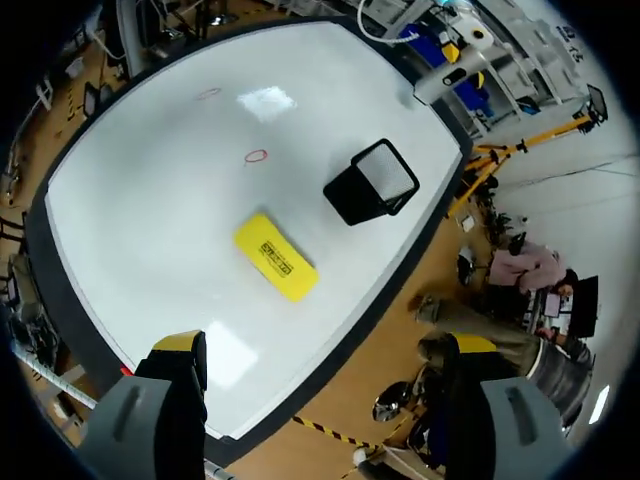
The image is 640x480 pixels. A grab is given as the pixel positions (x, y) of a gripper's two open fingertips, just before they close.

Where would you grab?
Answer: [[254, 278], [293, 240]]

